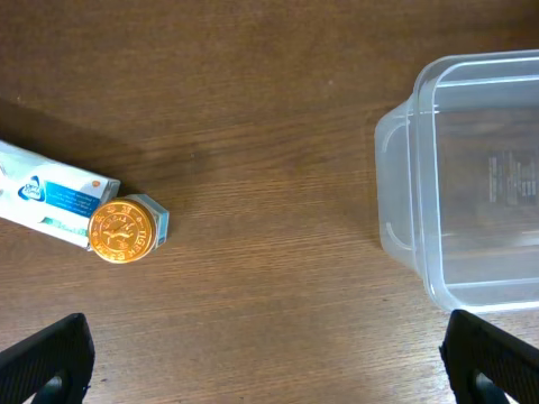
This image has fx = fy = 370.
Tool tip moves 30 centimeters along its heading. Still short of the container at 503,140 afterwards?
No
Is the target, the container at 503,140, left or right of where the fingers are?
I'm going with right.
